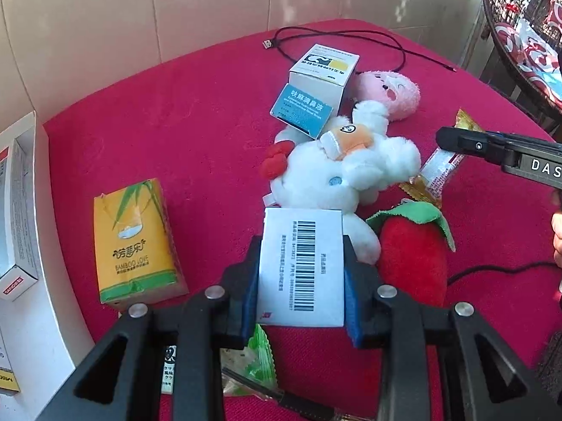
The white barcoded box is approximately 3.3 cm in width.
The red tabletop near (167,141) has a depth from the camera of 21.6 cm.
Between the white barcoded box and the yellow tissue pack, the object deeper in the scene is the yellow tissue pack.
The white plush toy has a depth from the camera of 15.0 cm.
